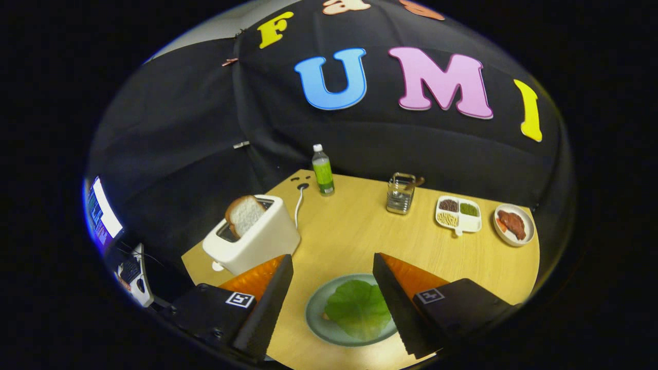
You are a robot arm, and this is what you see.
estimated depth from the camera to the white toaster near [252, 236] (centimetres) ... 26.3
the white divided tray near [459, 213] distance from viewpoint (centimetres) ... 39.7
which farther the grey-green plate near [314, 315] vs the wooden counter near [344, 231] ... wooden counter
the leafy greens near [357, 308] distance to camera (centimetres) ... 23.7
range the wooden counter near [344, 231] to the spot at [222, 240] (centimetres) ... 31.6
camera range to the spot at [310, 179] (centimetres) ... 77.5
